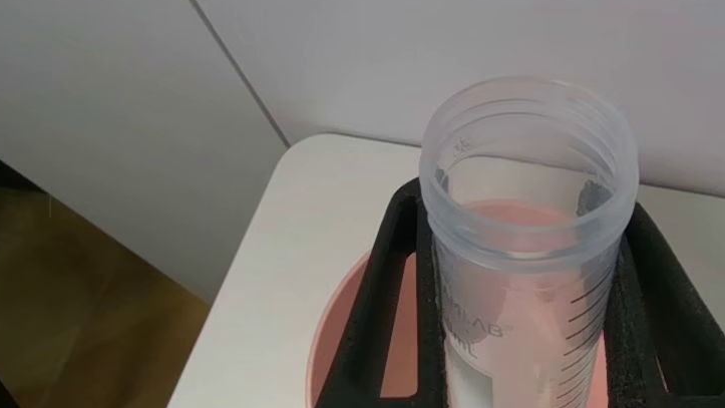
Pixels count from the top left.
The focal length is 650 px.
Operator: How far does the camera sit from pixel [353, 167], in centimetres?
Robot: 41.1 centimetres
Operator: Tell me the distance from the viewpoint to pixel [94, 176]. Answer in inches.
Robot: 26.4 inches
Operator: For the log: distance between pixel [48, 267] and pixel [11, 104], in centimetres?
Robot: 94.6 centimetres
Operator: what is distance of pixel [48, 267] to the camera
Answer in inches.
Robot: 55.4 inches
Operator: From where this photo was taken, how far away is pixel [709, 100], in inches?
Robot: 10.8 inches
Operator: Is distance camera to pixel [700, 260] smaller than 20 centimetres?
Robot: no
